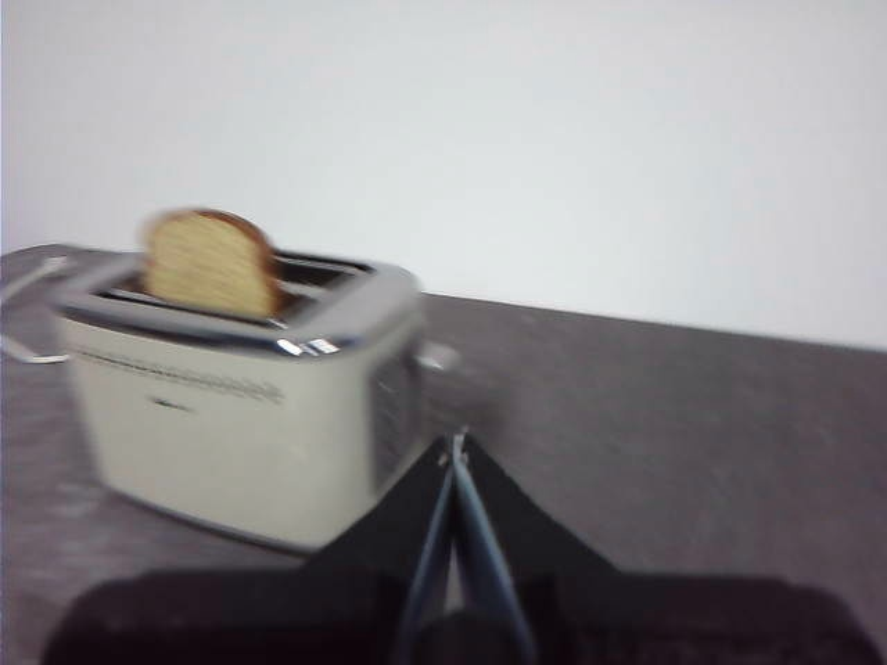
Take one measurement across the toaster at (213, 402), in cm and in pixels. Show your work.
Real span ≈ 24.9 cm
Endpoints: (81, 406), (423, 398)
Apparent span = √((423 - 81)² + (406 - 398)²) = 342 px
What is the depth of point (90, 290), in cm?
43.7
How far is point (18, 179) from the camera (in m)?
1.043
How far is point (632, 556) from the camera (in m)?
0.454
